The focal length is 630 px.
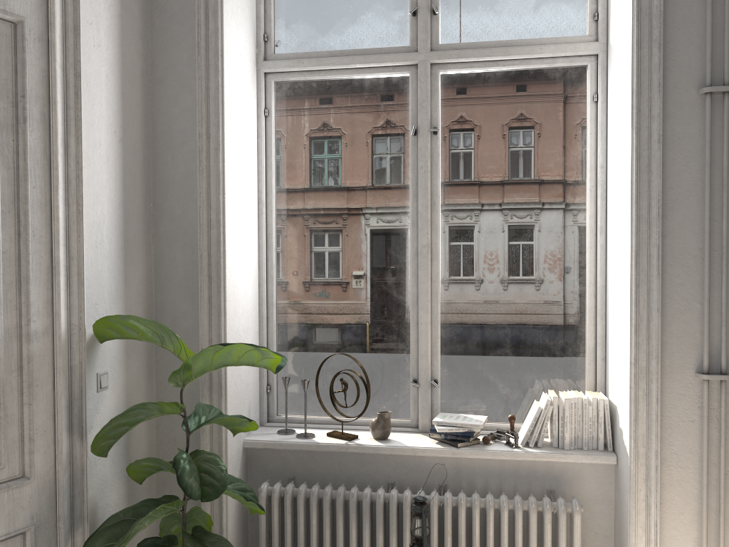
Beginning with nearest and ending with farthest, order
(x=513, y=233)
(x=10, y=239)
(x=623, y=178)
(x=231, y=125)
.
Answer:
(x=10, y=239), (x=623, y=178), (x=231, y=125), (x=513, y=233)

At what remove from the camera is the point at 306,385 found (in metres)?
3.19

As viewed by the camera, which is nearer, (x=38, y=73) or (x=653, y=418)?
(x=38, y=73)

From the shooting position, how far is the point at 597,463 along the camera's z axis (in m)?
2.89

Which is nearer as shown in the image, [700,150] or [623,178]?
[700,150]

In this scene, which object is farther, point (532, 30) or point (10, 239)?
point (532, 30)

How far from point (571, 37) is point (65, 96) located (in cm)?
233

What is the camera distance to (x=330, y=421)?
11.1 ft

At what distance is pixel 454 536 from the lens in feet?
10.1

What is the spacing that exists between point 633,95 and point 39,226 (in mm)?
2373

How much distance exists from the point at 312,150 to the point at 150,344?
130cm

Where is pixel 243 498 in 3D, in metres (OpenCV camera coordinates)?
(-0.49, 0.90, 2.57)

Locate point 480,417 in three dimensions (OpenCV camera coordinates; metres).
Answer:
(0.58, 0.69, 3.14)

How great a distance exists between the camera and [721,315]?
2.56 meters

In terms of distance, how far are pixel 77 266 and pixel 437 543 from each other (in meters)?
1.97

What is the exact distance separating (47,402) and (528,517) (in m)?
2.09

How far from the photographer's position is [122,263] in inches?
108

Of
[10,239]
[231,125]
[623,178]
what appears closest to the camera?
[10,239]

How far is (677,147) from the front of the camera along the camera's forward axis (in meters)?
2.60

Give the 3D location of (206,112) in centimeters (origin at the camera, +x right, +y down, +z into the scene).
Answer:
(-73, -77, 291)

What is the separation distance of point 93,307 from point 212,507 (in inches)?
44.0

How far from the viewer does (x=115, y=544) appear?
2212mm

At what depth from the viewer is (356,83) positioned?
332 cm
